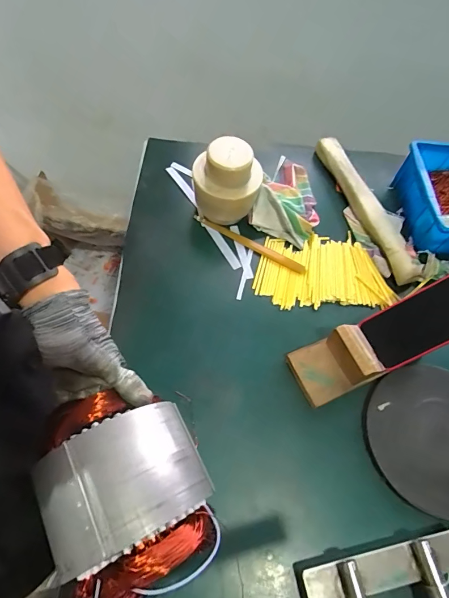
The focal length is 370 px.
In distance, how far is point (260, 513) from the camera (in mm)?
446

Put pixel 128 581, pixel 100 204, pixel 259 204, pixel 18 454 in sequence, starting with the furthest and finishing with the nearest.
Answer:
pixel 100 204 → pixel 259 204 → pixel 18 454 → pixel 128 581

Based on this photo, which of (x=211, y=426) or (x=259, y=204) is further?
(x=259, y=204)

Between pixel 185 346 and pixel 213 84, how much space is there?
1359 mm

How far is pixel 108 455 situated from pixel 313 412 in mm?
292

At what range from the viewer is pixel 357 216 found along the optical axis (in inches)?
26.03

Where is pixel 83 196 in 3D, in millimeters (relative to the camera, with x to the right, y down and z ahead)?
(-393, -287, 1026)

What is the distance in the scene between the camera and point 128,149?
132.3 cm

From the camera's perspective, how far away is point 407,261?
60.7 cm

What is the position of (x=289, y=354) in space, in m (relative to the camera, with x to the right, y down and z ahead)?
(0.094, 0.081, 0.531)

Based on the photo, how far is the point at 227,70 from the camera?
55.81 inches

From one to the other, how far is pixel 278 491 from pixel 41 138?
4.570 ft

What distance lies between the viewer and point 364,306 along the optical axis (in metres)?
0.595

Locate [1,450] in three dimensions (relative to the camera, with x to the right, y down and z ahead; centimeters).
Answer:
(-21.0, 14.3, 34.6)

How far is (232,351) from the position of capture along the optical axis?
1.819 feet

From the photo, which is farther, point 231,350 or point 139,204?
point 139,204

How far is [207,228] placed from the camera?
0.640 meters

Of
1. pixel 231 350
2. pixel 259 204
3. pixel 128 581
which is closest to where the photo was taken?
pixel 128 581

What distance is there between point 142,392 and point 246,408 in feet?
0.645

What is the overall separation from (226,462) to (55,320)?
11.17 inches

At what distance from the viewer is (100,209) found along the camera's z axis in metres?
1.032

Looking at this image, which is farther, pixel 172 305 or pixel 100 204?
pixel 100 204

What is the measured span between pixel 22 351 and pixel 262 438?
314 millimetres
